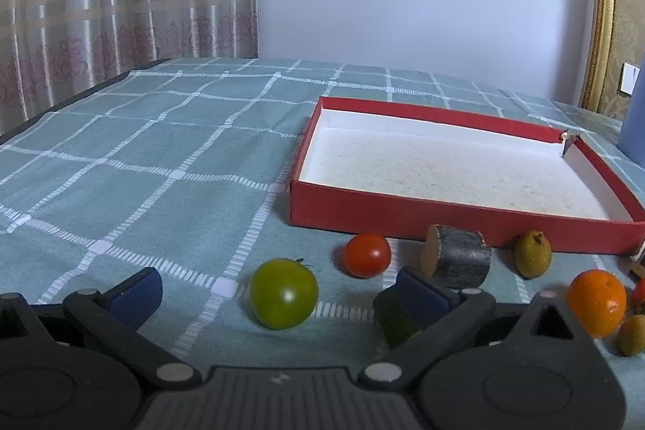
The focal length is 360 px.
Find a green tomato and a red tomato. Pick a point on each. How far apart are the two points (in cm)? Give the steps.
Green tomato: at (283, 288), depth ~ 15.6 cm
Red tomato: at (367, 251), depth ~ 18.8 cm
Offset across the image ~ 4.7 cm
Depth offset = 18.8 - 15.6 = 3.2 cm
Distance = sqrt(offset across the image**2 + depth offset**2) = sqrt(4.7**2 + 3.2**2) = 5.7 cm
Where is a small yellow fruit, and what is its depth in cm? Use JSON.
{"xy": [531, 247], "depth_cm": 17.8}
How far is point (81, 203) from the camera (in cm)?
24.9
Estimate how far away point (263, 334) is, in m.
0.159
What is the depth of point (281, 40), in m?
1.291
